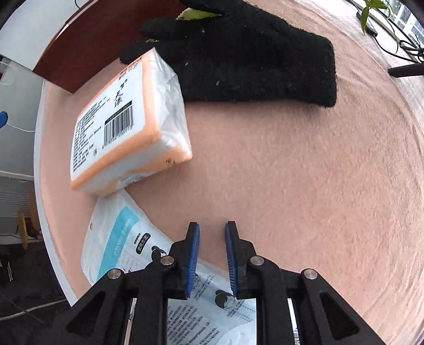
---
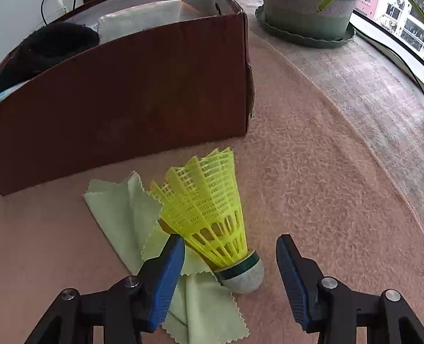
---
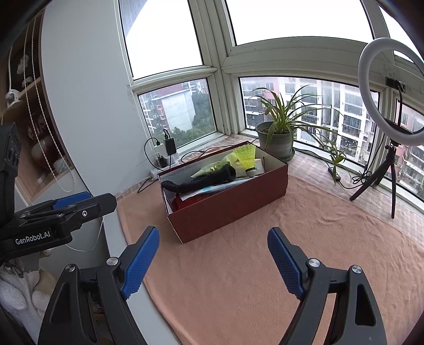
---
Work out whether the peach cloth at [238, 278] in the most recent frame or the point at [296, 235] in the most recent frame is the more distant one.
point at [296, 235] in the most recent frame
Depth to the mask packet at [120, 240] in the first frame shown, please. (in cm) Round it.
13
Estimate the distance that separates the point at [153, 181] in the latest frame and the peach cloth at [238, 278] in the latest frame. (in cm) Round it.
49
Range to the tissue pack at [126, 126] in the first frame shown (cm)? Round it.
9
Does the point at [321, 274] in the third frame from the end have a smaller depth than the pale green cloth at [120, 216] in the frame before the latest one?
yes
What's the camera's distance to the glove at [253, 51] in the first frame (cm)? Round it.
12
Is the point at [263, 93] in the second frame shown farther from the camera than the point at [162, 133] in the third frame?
no
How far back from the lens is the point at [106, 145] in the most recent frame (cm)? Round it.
49
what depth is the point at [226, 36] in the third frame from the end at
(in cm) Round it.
12
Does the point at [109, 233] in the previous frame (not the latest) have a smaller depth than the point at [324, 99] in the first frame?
no
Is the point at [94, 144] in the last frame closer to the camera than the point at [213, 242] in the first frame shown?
no
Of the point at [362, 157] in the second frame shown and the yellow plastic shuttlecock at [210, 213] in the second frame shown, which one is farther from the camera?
point at [362, 157] in the second frame shown
